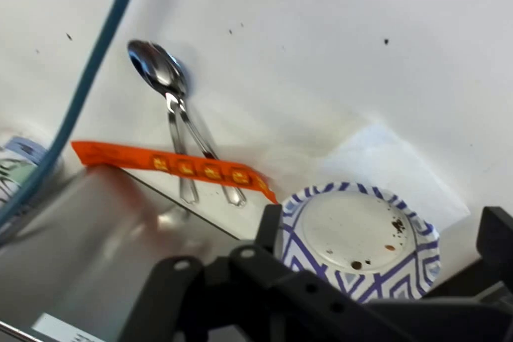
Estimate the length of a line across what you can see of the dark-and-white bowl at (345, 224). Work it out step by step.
Actual size ≈ 14.7 cm
Edge pixels: (284, 202), (436, 277)
Apparent size = √((436 - 284)² + (277 - 202)²) = 169 px
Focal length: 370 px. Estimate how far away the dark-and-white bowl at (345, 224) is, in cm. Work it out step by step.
Distance from the camera = focal length · actual size / apparent size = 370 · 14.7 / 169 = 32.2 cm
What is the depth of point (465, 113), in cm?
27.1
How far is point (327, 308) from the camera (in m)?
0.084
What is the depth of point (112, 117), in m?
0.339
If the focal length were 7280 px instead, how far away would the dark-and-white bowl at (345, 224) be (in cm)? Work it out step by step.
Distance from the camera = focal length · actual size / apparent size = 7280 · 14.7 / 169 = 633.2 cm
